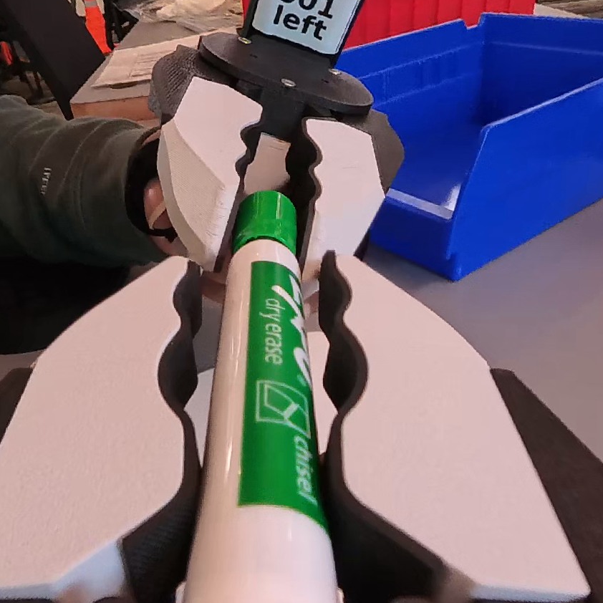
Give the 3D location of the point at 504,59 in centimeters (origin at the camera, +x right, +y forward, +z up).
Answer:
(19.4, 57.5, 23.6)

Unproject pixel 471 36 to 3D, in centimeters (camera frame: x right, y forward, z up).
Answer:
(16.2, 57.2, 25.9)

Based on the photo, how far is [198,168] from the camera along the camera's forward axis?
0.16 meters

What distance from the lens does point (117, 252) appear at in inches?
13.78

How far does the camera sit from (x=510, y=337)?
322 mm

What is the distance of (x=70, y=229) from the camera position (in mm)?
346

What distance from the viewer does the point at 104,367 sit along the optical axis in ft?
0.30

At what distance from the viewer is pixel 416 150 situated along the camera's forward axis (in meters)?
0.56

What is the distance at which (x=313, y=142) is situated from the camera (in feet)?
0.63

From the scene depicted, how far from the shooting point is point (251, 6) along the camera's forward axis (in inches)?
9.45

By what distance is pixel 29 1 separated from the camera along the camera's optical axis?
0.97 meters

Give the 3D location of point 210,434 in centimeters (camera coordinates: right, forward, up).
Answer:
(-1.4, 8.5, -2.0)
